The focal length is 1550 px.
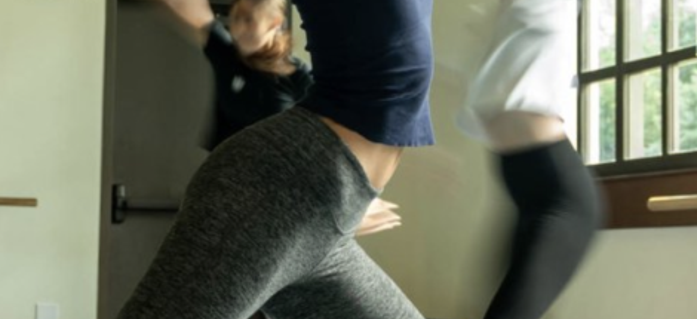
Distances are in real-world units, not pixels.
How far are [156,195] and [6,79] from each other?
83cm

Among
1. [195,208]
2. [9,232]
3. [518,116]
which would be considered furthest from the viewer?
[9,232]

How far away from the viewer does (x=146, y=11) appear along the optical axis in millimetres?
6896

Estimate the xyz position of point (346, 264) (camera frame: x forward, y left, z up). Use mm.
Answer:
(1608, 2, -109)

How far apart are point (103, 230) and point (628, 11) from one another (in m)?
2.66

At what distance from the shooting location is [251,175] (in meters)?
1.44

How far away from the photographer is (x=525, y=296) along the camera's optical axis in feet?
9.28

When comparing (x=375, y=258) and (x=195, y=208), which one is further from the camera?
(x=375, y=258)

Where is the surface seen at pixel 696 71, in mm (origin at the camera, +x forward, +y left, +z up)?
(4769, -1067, 269)

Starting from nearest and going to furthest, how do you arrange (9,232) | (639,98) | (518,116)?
(518,116)
(639,98)
(9,232)

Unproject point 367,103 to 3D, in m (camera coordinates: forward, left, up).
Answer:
(1.51, -0.02, 0.06)

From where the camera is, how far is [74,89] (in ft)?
22.2

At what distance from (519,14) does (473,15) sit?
3051 millimetres

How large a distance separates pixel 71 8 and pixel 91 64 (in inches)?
10.4

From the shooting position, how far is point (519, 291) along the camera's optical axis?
2833mm

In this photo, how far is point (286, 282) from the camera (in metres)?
1.51

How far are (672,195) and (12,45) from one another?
3.17m

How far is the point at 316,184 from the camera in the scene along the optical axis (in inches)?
58.1

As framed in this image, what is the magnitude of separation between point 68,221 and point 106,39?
815 millimetres

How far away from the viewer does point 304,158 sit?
4.83 ft

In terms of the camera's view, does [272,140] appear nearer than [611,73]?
Yes

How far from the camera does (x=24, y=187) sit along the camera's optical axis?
670 centimetres

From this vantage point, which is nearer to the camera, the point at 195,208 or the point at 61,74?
the point at 195,208
